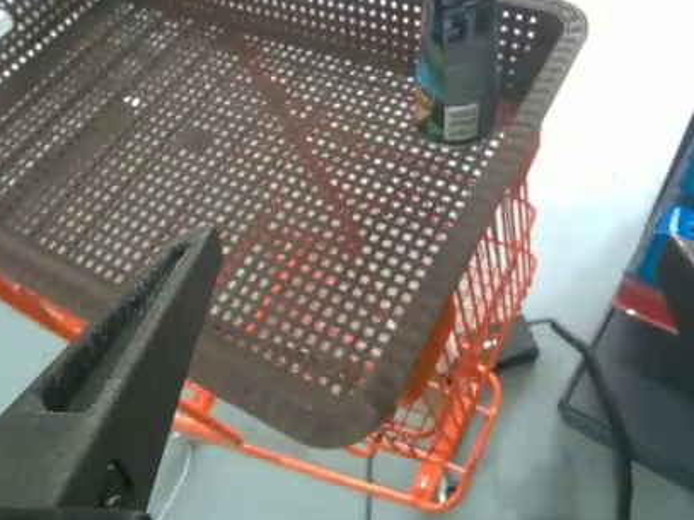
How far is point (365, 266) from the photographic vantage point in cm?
38.8

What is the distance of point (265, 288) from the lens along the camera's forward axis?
1.294ft

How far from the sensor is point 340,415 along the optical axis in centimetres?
25.7

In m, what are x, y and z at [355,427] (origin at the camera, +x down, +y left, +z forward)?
(0.076, -0.004, 0.253)

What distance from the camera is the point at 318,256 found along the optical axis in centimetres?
40.1

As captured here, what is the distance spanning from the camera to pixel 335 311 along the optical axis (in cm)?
37.5

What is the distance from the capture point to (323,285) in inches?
15.25

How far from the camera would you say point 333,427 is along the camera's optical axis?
25.6 centimetres

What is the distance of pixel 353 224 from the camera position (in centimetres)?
40.9

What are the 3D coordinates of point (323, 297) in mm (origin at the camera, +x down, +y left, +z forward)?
(26, 15, 383)

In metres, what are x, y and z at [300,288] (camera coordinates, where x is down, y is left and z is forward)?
(0.020, 0.031, 0.389)

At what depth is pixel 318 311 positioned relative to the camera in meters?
0.377
